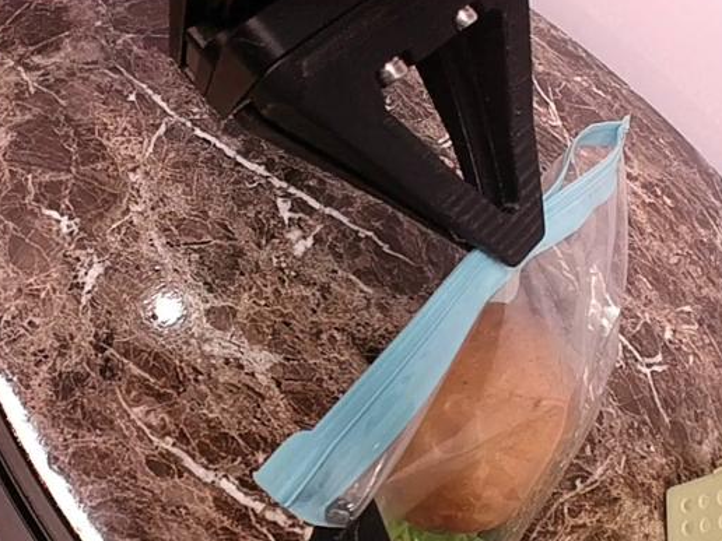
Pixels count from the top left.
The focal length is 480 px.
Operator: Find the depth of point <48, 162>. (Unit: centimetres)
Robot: 26.7 cm.
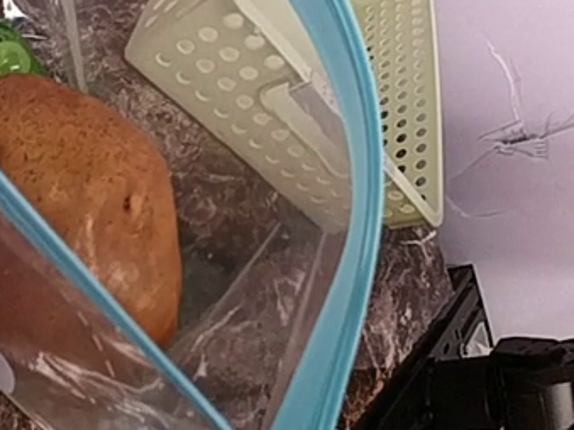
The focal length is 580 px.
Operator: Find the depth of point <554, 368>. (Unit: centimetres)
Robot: 36.5 cm.
